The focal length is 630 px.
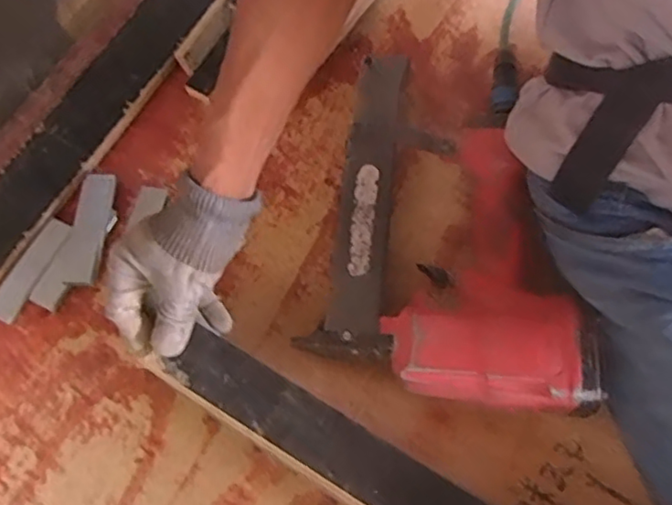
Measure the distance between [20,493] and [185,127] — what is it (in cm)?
36.8

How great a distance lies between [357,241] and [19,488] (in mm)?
346

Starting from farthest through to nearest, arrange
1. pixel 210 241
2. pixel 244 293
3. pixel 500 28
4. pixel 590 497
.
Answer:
1. pixel 500 28
2. pixel 244 293
3. pixel 590 497
4. pixel 210 241

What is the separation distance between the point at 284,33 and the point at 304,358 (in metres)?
0.266

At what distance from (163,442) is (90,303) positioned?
0.485 ft

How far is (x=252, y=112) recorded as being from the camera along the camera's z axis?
0.437m

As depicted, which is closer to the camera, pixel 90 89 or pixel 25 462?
pixel 25 462

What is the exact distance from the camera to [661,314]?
0.436m

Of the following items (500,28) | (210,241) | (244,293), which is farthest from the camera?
(500,28)

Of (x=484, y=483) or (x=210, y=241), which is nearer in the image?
(x=210, y=241)

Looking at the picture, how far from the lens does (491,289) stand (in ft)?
1.641

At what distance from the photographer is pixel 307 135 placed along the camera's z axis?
639 millimetres

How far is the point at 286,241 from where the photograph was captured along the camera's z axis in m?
0.594

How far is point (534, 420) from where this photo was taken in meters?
0.523

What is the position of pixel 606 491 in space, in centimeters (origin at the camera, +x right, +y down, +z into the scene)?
(21.7, 19.2, 49.4)

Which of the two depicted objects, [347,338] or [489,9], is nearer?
[347,338]

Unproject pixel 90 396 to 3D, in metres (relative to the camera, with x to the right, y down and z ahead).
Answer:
(-0.212, 0.124, 0.544)

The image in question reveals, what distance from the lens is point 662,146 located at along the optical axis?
0.396 metres

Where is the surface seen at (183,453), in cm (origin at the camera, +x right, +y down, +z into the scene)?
(-12.7, 16.7, 52.3)

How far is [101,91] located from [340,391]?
399 millimetres

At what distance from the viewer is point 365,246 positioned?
538 mm

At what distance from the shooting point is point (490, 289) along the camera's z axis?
0.500m

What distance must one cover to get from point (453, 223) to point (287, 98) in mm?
218
